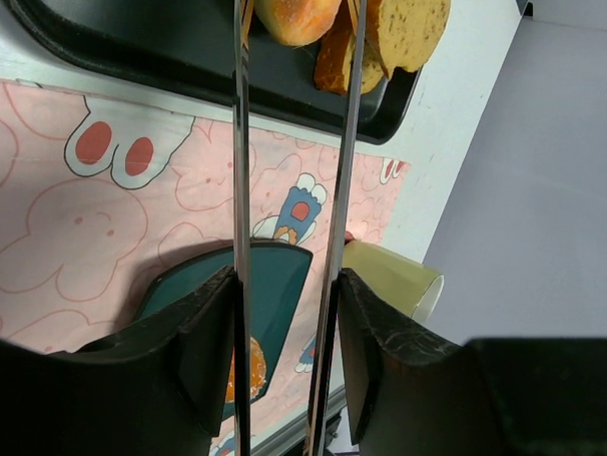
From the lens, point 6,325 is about 195 mm away.
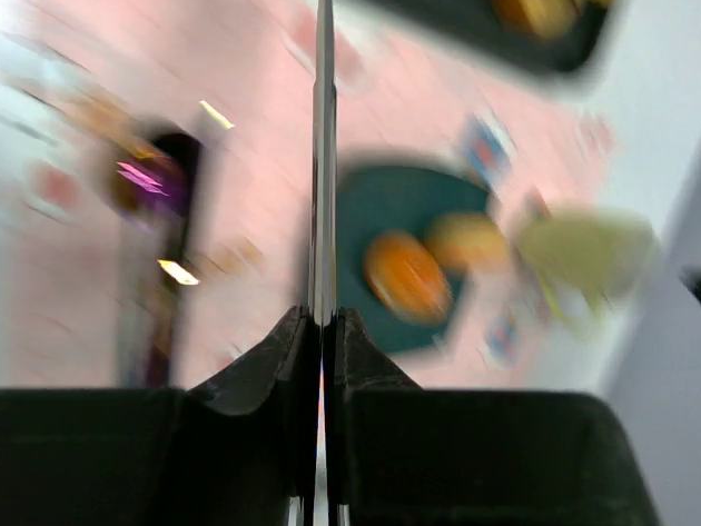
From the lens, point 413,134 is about 363 mm away.
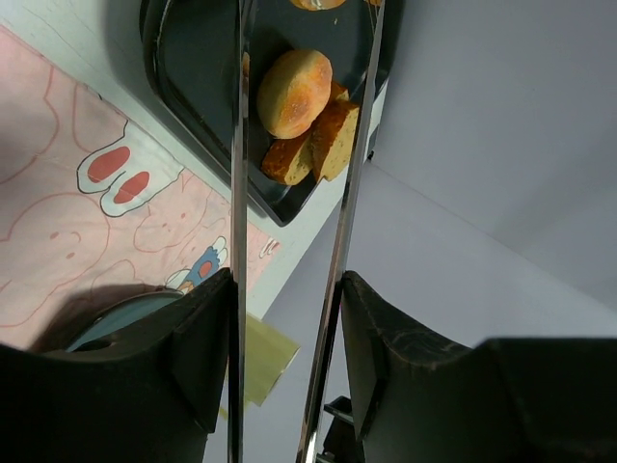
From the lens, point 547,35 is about 390 mm away.
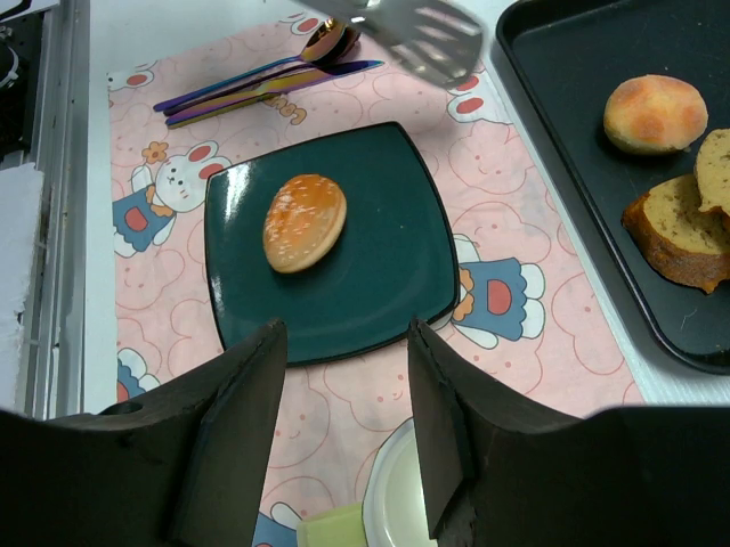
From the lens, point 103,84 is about 474 mm away.
